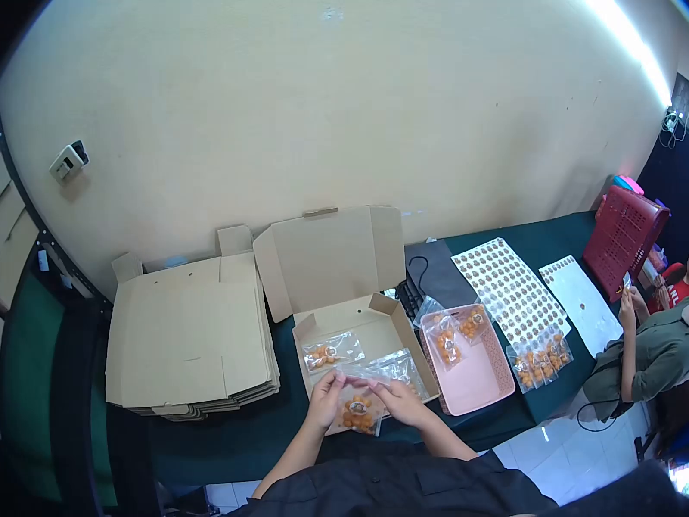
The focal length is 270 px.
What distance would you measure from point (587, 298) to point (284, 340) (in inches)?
50.54

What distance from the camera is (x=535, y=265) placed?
0.940 metres

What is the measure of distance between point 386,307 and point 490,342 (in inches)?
14.16

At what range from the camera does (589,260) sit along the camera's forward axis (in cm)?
97.3

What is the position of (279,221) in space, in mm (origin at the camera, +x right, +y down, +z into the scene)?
(-189, -105, 741)

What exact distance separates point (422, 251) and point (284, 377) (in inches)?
25.88

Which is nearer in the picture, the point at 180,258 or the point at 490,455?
the point at 490,455

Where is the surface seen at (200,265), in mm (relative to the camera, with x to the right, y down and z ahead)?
(-405, 19, 660)

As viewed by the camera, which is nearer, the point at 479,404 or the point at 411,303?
the point at 479,404

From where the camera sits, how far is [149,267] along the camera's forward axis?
2.227ft

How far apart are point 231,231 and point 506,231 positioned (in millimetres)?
1144

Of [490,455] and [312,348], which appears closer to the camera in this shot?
[490,455]

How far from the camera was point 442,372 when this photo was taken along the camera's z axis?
0.687 m

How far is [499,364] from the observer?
0.664 metres

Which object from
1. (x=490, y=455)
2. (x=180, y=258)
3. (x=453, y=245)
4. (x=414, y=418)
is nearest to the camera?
(x=490, y=455)

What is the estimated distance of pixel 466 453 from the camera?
32.4cm

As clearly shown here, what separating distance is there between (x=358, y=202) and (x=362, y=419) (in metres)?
0.593

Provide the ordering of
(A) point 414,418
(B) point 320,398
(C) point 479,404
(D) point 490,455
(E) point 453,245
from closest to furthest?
(D) point 490,455 < (A) point 414,418 < (B) point 320,398 < (C) point 479,404 < (E) point 453,245

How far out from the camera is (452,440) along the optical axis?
13.40 inches

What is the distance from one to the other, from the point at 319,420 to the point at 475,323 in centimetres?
58.7

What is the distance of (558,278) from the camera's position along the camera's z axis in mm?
906

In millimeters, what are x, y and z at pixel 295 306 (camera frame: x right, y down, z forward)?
(-160, 156, 842)

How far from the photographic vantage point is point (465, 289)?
0.840 meters
